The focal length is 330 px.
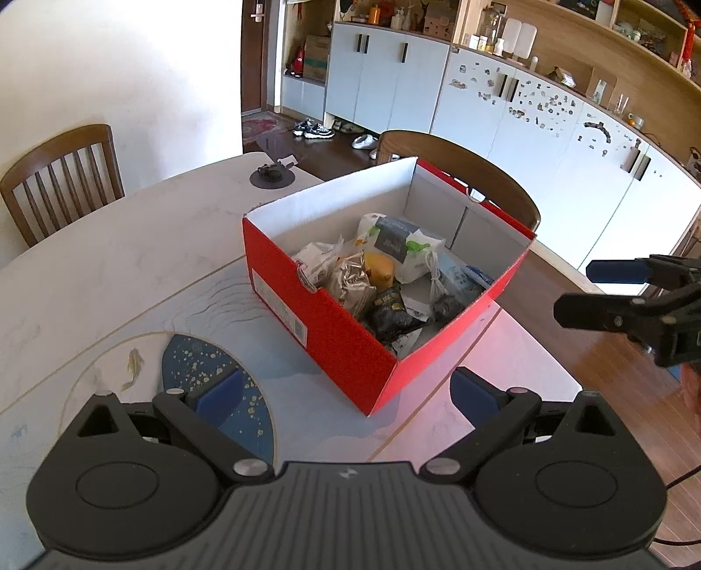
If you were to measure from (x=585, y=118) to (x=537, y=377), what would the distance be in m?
1.60

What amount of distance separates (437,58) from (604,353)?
1952 millimetres

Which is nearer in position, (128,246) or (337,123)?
(128,246)

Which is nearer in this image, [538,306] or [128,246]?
[128,246]

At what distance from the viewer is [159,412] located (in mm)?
75

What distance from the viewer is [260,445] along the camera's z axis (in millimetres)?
271

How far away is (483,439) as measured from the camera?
0.07m

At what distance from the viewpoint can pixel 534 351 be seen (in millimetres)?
376

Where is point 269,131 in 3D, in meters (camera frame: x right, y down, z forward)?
(-0.658, -1.358, 2.488)

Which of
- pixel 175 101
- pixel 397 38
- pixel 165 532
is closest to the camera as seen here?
pixel 165 532

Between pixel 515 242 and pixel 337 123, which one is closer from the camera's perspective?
pixel 515 242

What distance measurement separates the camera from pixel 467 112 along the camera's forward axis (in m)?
1.64

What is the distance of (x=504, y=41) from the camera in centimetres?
138.5

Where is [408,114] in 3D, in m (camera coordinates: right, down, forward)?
(0.411, -1.186, 1.937)

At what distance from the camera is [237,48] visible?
954 millimetres

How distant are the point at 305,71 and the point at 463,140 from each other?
1541 mm

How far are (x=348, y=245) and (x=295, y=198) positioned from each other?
0.13 meters

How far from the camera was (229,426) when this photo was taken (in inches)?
10.91

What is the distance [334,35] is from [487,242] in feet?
7.90

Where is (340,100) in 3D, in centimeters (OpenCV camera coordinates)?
(-5.0, -150.8, 226.3)

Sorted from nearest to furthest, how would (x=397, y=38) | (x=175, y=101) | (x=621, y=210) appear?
(x=175, y=101) < (x=621, y=210) < (x=397, y=38)

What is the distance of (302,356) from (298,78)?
2.86m

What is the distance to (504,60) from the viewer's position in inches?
51.73
